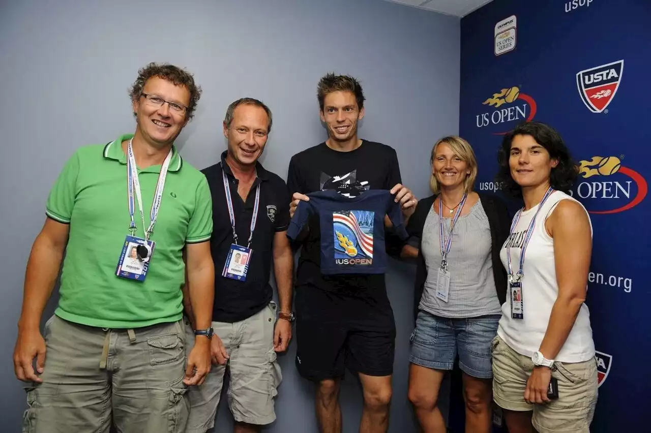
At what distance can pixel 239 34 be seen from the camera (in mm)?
2422

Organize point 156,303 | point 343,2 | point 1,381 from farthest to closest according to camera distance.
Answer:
point 343,2 > point 1,381 > point 156,303

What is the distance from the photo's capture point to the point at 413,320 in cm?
289

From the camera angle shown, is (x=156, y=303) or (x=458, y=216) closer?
(x=156, y=303)

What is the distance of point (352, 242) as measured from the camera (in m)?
2.00

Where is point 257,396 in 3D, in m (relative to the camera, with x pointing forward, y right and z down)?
(2.08, -0.34, 0.91)

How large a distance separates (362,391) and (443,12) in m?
2.68

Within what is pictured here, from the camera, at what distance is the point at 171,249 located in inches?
65.3

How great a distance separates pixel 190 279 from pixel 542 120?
6.95 feet

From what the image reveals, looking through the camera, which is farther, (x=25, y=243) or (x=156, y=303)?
(x=25, y=243)

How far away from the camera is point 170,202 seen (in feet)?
5.42

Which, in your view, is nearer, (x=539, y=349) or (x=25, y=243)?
(x=539, y=349)

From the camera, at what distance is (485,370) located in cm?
207

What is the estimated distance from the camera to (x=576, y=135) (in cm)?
218

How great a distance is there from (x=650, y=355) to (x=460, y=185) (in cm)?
115

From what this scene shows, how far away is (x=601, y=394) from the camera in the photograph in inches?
80.0

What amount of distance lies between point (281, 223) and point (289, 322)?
586mm

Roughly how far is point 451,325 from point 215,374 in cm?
123

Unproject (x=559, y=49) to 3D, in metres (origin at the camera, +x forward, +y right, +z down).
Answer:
(2.30, 1.31, -0.94)

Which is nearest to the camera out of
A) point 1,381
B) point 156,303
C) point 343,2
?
point 156,303

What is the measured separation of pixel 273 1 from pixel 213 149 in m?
0.99

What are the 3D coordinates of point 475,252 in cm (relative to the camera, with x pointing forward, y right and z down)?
(209, 77, 19)

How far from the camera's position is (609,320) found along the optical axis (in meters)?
2.01
